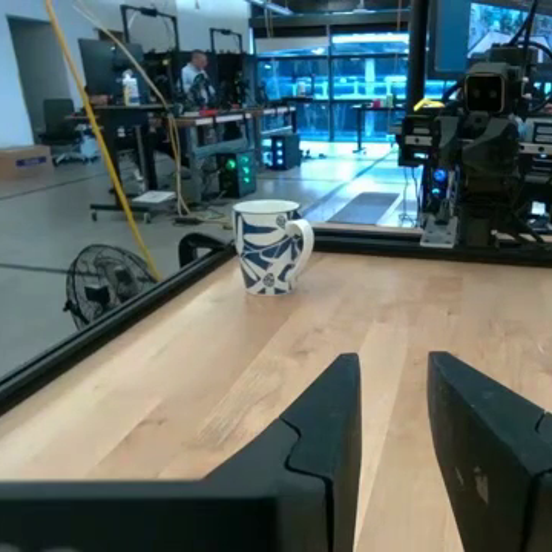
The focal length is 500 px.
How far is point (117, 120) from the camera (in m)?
3.65
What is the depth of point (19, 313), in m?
2.63
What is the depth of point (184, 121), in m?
3.67
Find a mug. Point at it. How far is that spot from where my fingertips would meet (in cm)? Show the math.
Where the fingertips would meet: at (390, 368), depth ≈ 11.0 cm
Mug: at (273, 235), depth ≈ 59.3 cm
Ahead = object depth − fingertip depth = 59.3 − 11.0 = 48.3 cm
Right of the fingertips ≈ -9.4 cm
Down from the fingertips ≈ -7.4 cm
Distance = √(ahead² + right² + down²) = √(48.3² + (-9.4)² + (-7.4)²) = 49.8 cm
